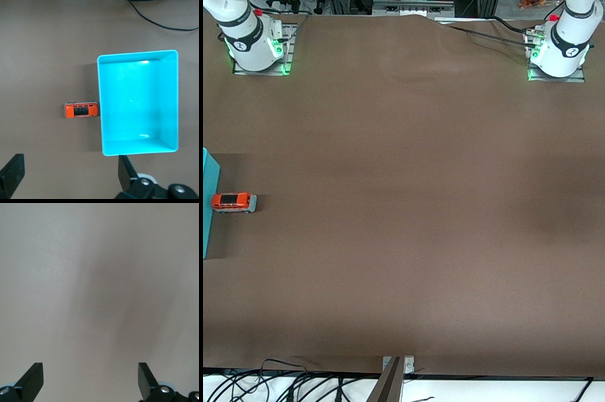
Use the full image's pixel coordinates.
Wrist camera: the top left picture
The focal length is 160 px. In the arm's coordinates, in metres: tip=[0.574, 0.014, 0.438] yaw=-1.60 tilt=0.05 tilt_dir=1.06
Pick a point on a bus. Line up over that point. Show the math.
Bus: pixel (81, 110)
Spot straight below the gripper: (84, 107)
Gap right in the image ≈ -0.009 m
Gap up in the image ≈ -0.013 m
Image right, in the arm's axes = (cos(yaw), sin(yaw)) = (cos(-1.60), sin(-1.60)) = (-0.029, -1.000)
Image up, in the arm's axes = (-sin(yaw), cos(yaw)) = (1.000, -0.029)
Move = gap right × image right + gap up × image up = -0.009 × (-0.029, -1.000) + (-0.013) × (1.000, -0.029) = (-0.013, 0.009) m
Goal = tip + move = (0.574, 0.014) + (-0.013, 0.009) = (0.561, 0.023) m
Length of the move = √((-0.013)² + 0.009²) = 0.016 m
Already lined up (within 0.02 m)? 0.016 < 0.02, so yes
